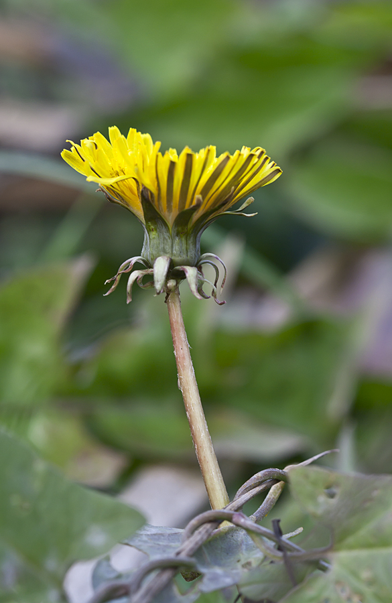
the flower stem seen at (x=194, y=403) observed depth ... 5 inches
